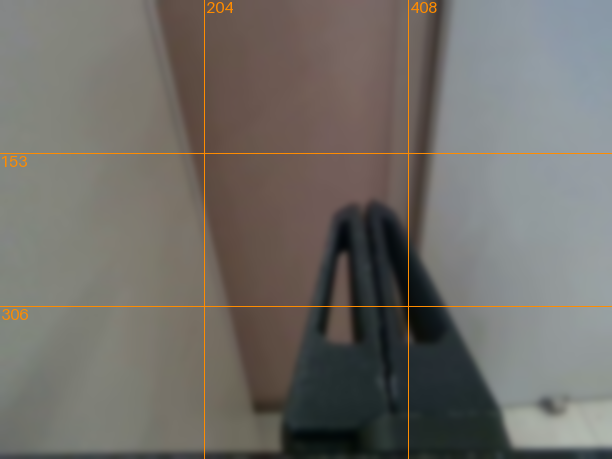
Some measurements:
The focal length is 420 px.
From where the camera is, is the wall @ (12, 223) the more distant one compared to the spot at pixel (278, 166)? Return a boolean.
False
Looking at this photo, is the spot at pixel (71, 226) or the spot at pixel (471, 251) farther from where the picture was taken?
I'd go with the spot at pixel (471, 251).
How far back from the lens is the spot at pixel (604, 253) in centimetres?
It's about 59 centimetres away.
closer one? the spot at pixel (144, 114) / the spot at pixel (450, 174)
That's the spot at pixel (144, 114).
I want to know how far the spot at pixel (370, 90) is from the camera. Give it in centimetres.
Roughly 51 centimetres.
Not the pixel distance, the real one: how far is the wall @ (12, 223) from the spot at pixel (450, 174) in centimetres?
I get 47 centimetres.
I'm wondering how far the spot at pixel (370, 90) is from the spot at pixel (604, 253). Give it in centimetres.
It's about 43 centimetres.
